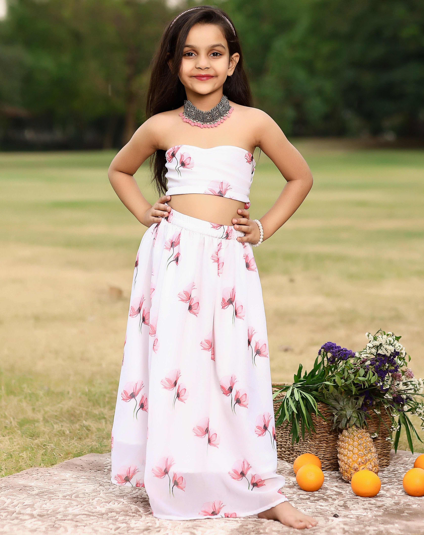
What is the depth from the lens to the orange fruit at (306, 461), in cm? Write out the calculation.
Opposite edges: (293, 467), (320, 460)
Real size across the view ≈ 12.8 cm
Size in the image = √((320 - 293)² + (467 - 460)²) = 28 px
Focal length ≈ 700 px
Distance = focal length × real size / size in the image = 700 × 12.8 / 28 = 320.0 cm
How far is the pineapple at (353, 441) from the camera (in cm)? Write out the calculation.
Opposite edges: (333, 389), (350, 481)
Real size across the view ≈ 42.6 cm
Size in the image = √((350 - 333)² + (481 - 389)²) = 94 px
Distance = focal length × real size / size in the image = 700 × 42.6 / 94 = 317.2 cm
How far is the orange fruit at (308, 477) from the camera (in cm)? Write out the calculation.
Opposite edges: (295, 477), (324, 477)
Real size across the view ≈ 12.2 cm
Size in the image = 324 - 295 = 29 px
Distance = focal length × real size / size in the image = 700 × 12.2 / 29 = 294.5 cm
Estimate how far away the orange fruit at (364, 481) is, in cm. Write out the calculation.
Opposite edges: (351, 483), (381, 483)
Real size across the view ≈ 12.5 cm
Size in the image = 381 - 351 = 30 px
Distance = focal length × real size / size in the image = 700 × 12.5 / 30 = 291.7 cm
